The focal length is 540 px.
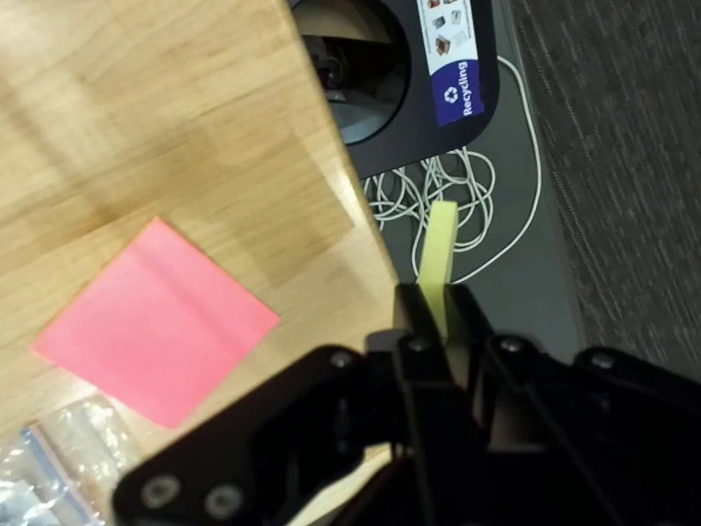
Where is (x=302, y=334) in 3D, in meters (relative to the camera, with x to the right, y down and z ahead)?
(-0.024, 0.037, 0.271)

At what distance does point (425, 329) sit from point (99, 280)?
156 millimetres

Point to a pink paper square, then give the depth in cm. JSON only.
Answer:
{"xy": [155, 324], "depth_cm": 24.1}

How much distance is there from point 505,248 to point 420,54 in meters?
0.913

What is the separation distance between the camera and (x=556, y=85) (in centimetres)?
142.5

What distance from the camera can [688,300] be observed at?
6.086 feet

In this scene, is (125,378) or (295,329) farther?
(295,329)

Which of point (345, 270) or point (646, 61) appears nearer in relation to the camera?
point (345, 270)

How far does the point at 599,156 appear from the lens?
60.83 inches

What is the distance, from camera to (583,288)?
168.4cm

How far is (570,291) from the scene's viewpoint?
5.477 feet

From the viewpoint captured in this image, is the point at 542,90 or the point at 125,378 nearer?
the point at 125,378

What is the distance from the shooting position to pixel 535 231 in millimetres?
1550

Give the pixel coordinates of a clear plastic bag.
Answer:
(2, 481)

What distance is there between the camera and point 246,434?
0.094 m

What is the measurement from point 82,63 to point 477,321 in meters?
0.174

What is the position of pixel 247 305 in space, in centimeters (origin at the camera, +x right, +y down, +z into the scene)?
(-4.9, 2.0, 25.4)

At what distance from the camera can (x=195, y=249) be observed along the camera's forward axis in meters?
0.238

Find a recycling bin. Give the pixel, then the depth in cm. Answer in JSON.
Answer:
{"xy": [404, 150], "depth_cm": 76.2}

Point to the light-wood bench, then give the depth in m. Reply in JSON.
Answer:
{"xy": [221, 94], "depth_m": 0.223}

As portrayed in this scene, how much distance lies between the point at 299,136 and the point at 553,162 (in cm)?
140.5
